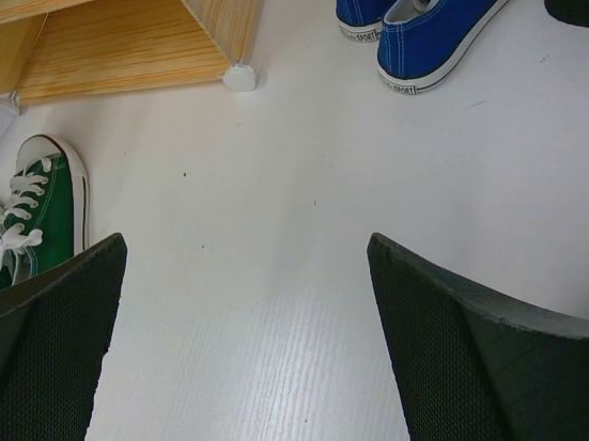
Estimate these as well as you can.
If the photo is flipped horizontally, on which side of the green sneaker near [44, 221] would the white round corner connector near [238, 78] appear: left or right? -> Left
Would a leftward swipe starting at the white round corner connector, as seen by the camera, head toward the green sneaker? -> Yes
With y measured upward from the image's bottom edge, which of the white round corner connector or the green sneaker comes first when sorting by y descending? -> The white round corner connector
